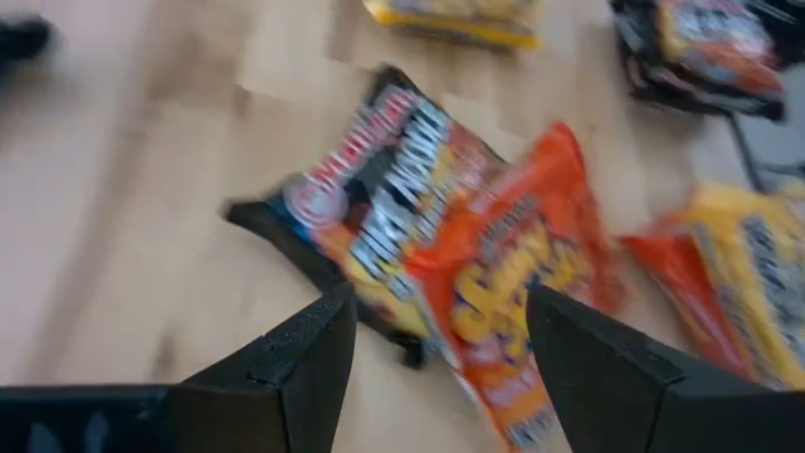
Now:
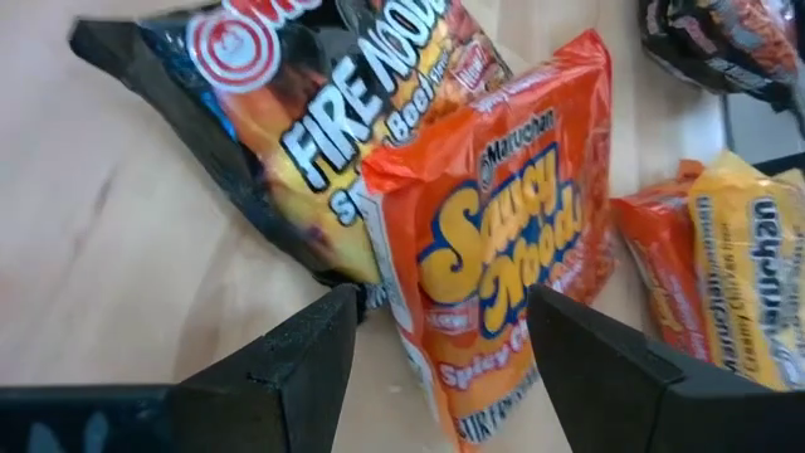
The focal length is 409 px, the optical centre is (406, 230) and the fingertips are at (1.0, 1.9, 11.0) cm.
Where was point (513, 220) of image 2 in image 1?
[515, 277]
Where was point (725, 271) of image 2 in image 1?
[731, 282]
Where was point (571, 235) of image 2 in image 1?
[571, 277]
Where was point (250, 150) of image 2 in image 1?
[332, 260]
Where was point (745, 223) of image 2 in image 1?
[740, 239]
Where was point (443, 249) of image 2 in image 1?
[465, 307]
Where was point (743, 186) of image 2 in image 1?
[733, 208]
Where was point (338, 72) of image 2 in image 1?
[378, 199]
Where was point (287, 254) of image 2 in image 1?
[365, 325]
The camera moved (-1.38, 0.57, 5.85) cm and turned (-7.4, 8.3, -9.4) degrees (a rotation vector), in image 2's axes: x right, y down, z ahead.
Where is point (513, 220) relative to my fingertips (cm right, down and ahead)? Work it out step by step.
Same point in image 1: (515, 277)
Lens distortion: small
With the camera's turn undone = (515, 277) rotated by (7.4, -8.3, 9.4) degrees = (449, 235)
Shift in x = 449 - 513 = -64 px
Pixels from centre = 449 - 406 = 43 px
Depth = (focal length * move right - pixels from centre * move ahead) / shift = (409 * (-1.38) - 43 * 5.85) / (-64) = (-564.42 - 251.55) / (-64) = -815.97 / (-64) = 12.7 cm
Right of the camera = (x - centre x) * depth / focal length = (513 - 406) * 12.7 / 409 = 3.3 cm
Down from the camera = (y - centre y) * depth / focal length = (220 - 230) * 12.7 / 409 = -0.3 cm
From the fingertips = (right, down, depth) - fingertips = (3.3, -0.3, 12.7) - (1.0, 1.9, 11.0) = (2.3, -2.2, 1.7) cm
Between the fingers? no
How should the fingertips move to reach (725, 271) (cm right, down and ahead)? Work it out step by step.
Same point in image 1: (731, 282)
Lens distortion: small
With the camera's turn undone = (731, 282) rotated by (7.4, -8.3, 9.4) degrees = (633, 269)
Shift in x = 633 - 725 = -92 px
Pixels from centre = 633 - 406 = 227 px
Depth = (focal length * move right - pixels from centre * move ahead) / shift = (409 * (-1.38) - 227 * 5.85) / (-92) = (-564.42 - 1327.95) / (-92) = -1892.37 / (-92) = 20.6 cm
Right of the camera ~ 16.3 cm
Down from the camera ~ 2.1 cm
From the fingertips = (right, down, depth) - fingertips = (16.3, 2.1, 20.6) - (1.0, 1.9, 11.0) = (15.3, 0.2, 9.6) cm
Between the fingers? no
